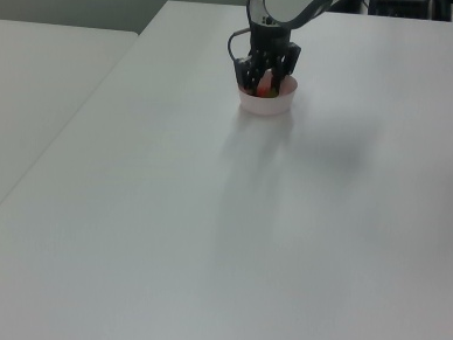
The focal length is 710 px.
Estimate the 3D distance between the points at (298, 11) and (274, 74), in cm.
29.9
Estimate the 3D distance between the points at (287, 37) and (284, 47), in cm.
1.8
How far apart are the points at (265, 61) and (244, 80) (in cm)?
5.2
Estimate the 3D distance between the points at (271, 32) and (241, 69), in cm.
9.2
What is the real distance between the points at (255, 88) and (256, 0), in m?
0.18
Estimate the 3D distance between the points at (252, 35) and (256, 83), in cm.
9.9
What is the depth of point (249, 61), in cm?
135.5
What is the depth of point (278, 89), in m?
1.43
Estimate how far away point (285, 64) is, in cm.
142.4
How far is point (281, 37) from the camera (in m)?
1.31
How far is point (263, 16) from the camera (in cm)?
128.1
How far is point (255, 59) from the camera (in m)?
1.35
